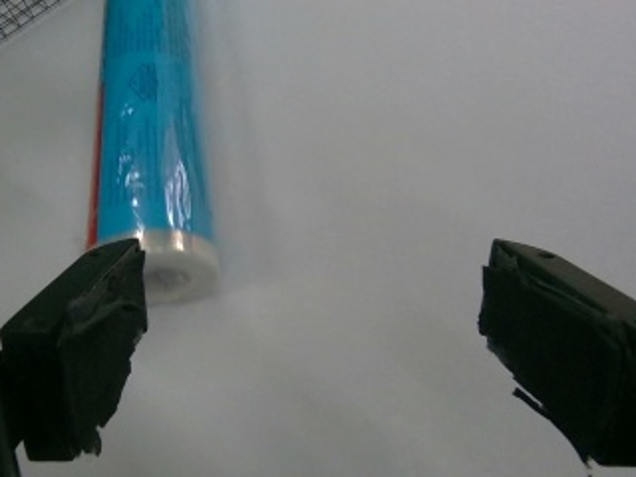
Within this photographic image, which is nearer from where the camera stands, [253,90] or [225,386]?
[225,386]

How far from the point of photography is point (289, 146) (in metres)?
0.26

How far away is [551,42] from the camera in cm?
29.6

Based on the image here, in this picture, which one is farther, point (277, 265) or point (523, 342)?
point (277, 265)

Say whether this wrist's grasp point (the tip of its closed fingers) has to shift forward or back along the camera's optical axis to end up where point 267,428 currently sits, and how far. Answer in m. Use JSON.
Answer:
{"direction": "forward", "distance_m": 0.078}

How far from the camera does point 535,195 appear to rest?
0.24 m

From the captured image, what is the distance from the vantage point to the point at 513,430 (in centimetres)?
19.2

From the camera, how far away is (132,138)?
20.1 cm

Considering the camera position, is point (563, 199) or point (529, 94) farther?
point (529, 94)

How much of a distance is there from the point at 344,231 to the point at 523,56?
6.79 inches

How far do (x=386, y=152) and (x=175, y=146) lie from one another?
0.395ft

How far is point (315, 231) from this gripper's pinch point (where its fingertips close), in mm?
122

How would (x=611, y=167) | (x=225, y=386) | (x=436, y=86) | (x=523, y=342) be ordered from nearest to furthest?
(x=523, y=342), (x=225, y=386), (x=611, y=167), (x=436, y=86)

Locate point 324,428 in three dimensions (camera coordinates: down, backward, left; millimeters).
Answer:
(84, -191, -3)

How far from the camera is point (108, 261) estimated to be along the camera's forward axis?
0.266 ft

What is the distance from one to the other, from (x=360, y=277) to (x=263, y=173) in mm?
83

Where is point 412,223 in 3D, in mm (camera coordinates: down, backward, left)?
(-8, -236, -49)

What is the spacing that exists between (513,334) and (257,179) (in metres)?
0.18

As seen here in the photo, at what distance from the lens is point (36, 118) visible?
272 millimetres

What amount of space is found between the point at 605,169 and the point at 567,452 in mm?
151

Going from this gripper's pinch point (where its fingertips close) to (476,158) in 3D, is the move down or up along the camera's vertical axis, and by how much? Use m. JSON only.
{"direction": "up", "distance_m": 0.052}

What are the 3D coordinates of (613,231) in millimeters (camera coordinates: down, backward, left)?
(-4, -235, -149)

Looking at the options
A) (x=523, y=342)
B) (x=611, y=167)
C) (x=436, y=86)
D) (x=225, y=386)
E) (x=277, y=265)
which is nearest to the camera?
(x=523, y=342)

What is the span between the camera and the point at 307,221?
23.7cm

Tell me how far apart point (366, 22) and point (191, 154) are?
0.17 meters

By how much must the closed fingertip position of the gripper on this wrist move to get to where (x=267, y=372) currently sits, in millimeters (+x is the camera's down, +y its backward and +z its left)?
(57, -89, 22)

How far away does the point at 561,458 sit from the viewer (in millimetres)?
188
